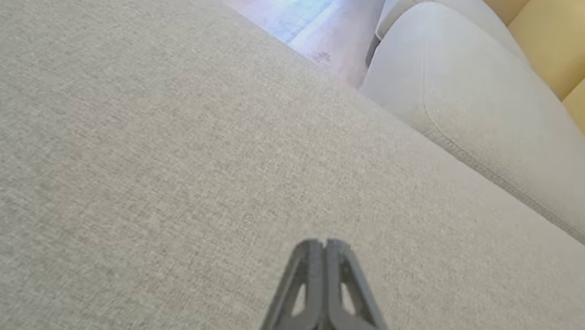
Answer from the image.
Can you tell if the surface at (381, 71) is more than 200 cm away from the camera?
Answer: no
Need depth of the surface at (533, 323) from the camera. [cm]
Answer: 27.1 cm
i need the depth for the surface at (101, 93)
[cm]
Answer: 23.8 cm
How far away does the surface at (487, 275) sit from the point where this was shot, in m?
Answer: 0.287 m
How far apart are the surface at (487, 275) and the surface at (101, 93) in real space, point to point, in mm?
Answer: 245 mm
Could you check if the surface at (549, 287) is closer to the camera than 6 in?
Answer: no
